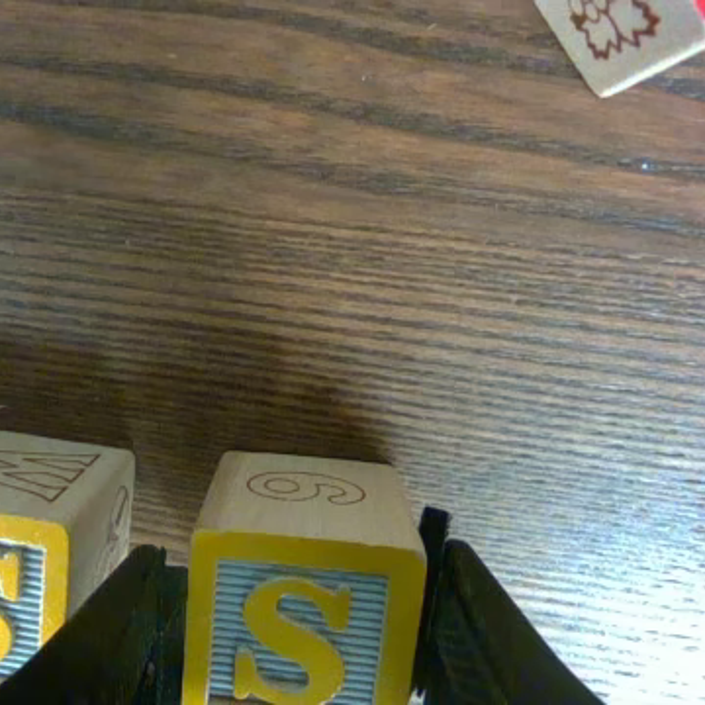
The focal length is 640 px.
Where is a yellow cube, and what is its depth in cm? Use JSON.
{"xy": [308, 570], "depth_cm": 7.9}
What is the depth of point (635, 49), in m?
0.080
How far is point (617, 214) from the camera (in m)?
0.100
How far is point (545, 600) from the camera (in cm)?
11.2
